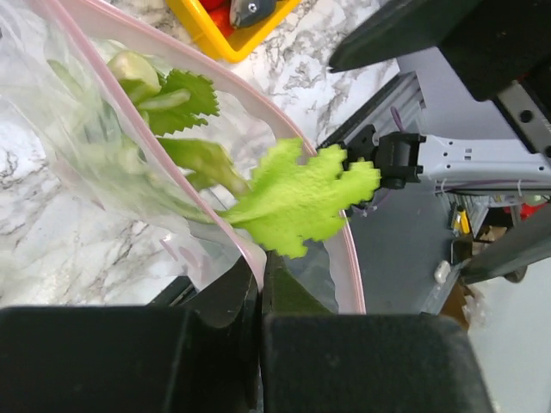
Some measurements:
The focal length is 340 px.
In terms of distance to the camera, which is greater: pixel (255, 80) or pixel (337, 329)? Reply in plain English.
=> Pixel (255, 80) sits farther back.
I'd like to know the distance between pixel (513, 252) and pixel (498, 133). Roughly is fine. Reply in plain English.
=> Around 77cm.
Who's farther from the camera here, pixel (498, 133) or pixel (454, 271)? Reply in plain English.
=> The more distant is pixel (454, 271).
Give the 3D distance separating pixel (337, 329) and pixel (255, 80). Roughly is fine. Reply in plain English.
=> Straight line: 51cm.
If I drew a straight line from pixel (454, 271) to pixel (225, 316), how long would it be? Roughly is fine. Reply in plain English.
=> Approximately 103cm.
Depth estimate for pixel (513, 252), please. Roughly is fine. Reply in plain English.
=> That's 11cm.
